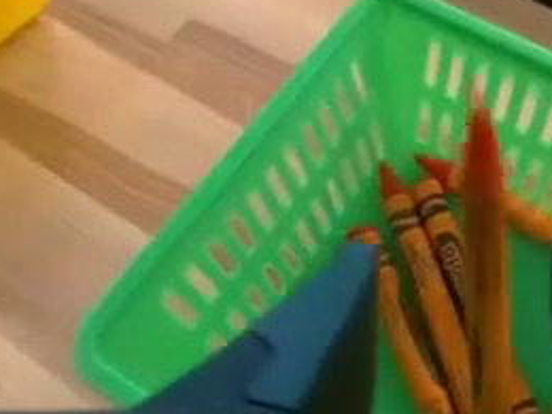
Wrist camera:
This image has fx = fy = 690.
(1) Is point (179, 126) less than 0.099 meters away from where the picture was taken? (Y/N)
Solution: N.
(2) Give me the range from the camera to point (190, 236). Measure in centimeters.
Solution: 15.0
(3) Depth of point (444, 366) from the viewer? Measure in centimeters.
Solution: 17.7
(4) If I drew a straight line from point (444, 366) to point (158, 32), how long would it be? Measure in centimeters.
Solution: 15.1
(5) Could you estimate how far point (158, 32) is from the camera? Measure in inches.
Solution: 9.8
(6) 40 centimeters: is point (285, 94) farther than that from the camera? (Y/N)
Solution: N.
